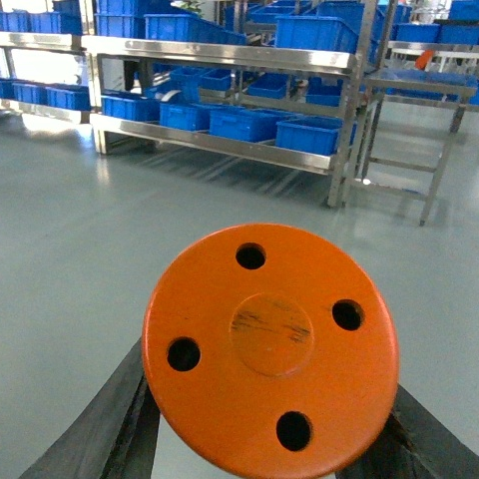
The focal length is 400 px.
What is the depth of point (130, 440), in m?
0.065
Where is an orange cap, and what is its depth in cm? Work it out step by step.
Position in the image: (272, 345)
Edge pixels: (144, 351), (397, 351)
Apparent size = 397 - 144 = 253 px
Real size ≈ 4.2 cm
Depth = focal length * real size / apparent size = 400 * 4.2 / 253 = 6.6 cm
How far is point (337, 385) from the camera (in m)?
0.065
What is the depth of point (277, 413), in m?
0.064
